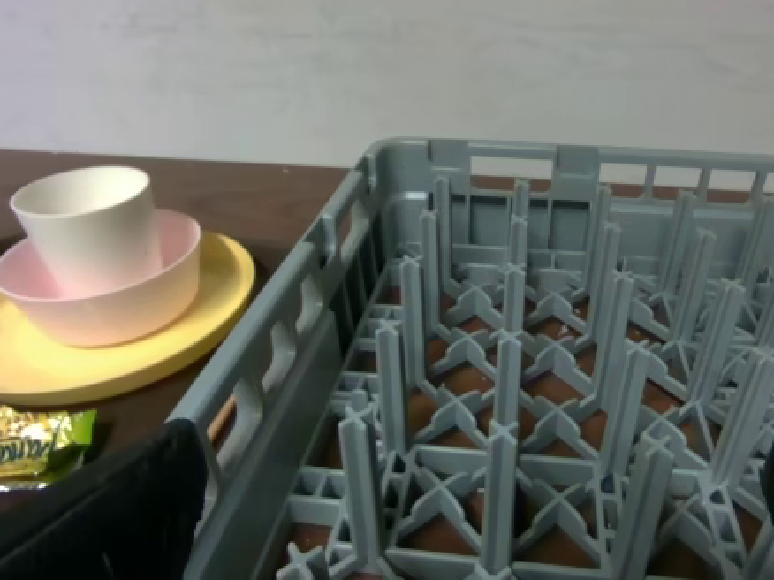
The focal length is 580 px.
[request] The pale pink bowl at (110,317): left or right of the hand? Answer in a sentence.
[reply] In the photo, the pale pink bowl at (110,317) is found to the left of the gripper.
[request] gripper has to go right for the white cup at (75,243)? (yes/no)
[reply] no
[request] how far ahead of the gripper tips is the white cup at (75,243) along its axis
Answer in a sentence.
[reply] Ignoring sideways offset, the white cup at (75,243) is ahead of the fingertips along the gripper's axis by 23.0 cm.
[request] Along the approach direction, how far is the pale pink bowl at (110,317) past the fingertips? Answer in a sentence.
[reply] The gripper's remaining advance to be level with the pale pink bowl at (110,317) is 22.2 cm.
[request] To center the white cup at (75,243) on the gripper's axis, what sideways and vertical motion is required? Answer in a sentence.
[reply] In the tool frame, pointing the fingers straight at the white cup at (75,243) calls for a shift of 23.4 cm to the left and 5.7 cm down.
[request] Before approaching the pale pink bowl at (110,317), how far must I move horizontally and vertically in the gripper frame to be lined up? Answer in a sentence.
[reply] Aligning the claw with the pale pink bowl at (110,317) in the end effector's frame takes 22.0 cm to the left and 10.2 cm down.
